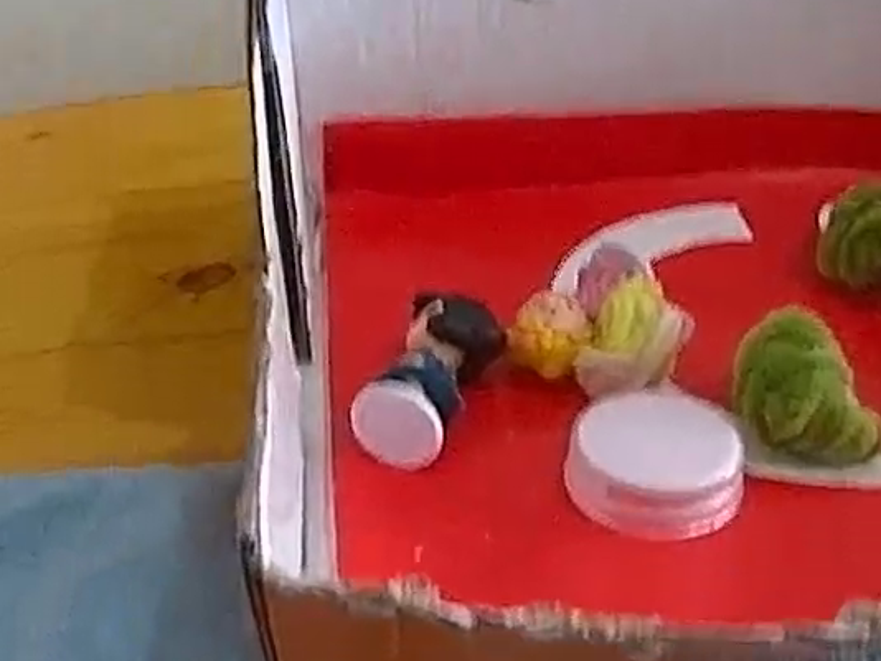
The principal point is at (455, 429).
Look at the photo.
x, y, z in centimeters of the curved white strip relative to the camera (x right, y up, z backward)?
(6.6, 7.5, -31.4)
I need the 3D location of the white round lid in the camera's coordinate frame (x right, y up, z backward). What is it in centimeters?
(4.1, 0.1, -21.4)
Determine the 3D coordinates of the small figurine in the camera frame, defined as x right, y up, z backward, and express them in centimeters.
(-1.1, 2.2, -23.0)
